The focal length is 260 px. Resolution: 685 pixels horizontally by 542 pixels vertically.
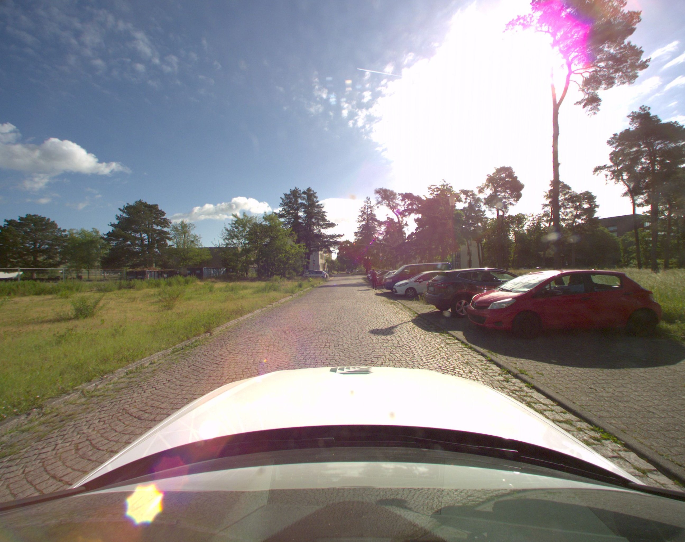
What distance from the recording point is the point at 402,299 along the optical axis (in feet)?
45.4

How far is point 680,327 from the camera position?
5488 mm

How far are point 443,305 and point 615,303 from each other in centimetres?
393

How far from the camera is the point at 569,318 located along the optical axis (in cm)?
570

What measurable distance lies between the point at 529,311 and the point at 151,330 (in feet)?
30.4

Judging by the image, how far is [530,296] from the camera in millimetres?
5772

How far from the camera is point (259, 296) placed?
14446mm

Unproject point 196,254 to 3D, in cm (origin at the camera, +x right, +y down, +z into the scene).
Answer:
(-3760, -367, 6376)

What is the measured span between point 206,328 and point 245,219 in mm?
33507

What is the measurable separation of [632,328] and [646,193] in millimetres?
47729

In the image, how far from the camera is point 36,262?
63.3m

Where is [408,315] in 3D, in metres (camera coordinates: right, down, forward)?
(2.17, 1.59, 9.07)

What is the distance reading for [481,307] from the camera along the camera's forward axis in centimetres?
643

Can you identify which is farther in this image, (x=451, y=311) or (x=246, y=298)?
(x=246, y=298)

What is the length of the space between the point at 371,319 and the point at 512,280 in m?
4.11

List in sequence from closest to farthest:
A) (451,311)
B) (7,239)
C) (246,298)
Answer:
(451,311), (246,298), (7,239)

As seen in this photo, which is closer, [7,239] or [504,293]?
[504,293]

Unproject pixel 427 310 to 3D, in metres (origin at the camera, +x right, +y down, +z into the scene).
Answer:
(3.13, 1.56, 9.95)

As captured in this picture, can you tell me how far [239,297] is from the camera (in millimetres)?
13737

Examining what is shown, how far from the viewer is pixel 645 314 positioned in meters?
5.70

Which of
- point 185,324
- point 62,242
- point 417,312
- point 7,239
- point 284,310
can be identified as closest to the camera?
point 185,324

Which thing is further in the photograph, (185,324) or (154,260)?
(154,260)

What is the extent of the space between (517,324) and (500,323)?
0.32 metres
